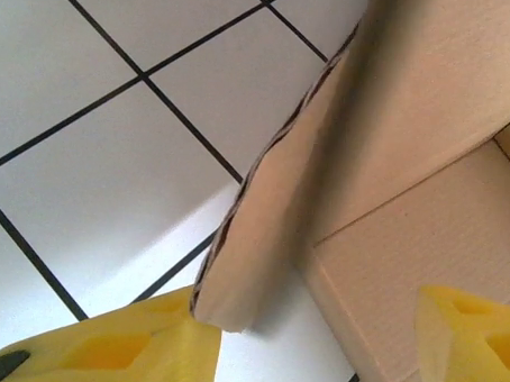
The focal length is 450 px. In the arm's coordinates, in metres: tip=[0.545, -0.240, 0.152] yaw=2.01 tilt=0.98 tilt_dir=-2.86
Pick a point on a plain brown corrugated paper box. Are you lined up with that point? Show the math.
Plain brown corrugated paper box: pixel (449, 207)
Where the gripper would land, going straight down: (248, 351)
Error right in the picture ≈ 0.116 m
Error up in the picture ≈ 0.082 m
Picture right, in the arm's axes = (cos(yaw), sin(yaw)) = (cos(2.01), sin(2.01)) = (-0.425, 0.905)
Picture up, in the arm's axes = (-sin(yaw), cos(yaw)) = (-0.905, -0.425)
Move = error right × picture right + error up × picture up = 0.116 × (-0.425, 0.905) + 0.082 × (-0.905, -0.425) = (-0.124, 0.070) m
Goal = tip + move = (0.545, -0.240) + (-0.124, 0.070) = (0.421, -0.170) m
Distance to move = √((-0.124)² + 0.070²) = 0.142 m
Lined up (within 0.02 m)? 0.142 ≥ 0.02, so no
